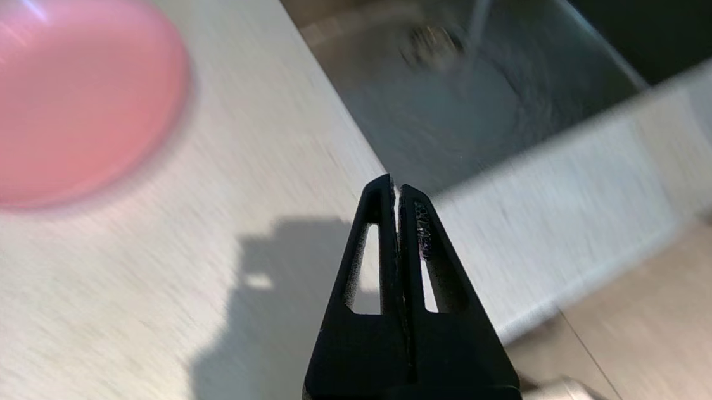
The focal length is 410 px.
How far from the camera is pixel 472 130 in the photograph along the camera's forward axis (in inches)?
23.31

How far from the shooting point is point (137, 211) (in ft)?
0.954

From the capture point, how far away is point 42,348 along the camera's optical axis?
251 millimetres

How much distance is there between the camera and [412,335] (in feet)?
0.263

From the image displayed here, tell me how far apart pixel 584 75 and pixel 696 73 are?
28.8 centimetres

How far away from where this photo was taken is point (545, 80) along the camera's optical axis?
627 millimetres

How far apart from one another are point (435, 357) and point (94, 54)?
0.387 m

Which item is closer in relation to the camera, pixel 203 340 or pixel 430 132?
pixel 203 340

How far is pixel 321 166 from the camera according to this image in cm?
30.9

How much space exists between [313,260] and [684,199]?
27.7cm

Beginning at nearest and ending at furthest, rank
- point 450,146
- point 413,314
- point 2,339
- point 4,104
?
point 413,314 < point 2,339 < point 4,104 < point 450,146

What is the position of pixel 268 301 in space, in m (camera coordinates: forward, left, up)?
(0.267, 0.057, -0.066)

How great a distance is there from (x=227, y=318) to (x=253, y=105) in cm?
16.7

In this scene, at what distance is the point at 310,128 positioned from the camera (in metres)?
0.323

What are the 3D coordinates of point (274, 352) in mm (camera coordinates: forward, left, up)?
(254, 51, -96)

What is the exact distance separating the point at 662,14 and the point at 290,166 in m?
0.571

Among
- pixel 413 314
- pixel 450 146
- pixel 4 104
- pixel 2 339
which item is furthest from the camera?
pixel 450 146

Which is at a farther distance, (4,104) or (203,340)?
(4,104)

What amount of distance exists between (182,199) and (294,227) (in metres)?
0.085

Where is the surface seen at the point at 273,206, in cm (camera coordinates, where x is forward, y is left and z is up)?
(29.5, 5.9, -0.4)

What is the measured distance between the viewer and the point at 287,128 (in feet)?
1.057

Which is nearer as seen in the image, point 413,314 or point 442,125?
point 413,314

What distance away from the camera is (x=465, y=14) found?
26.94 inches
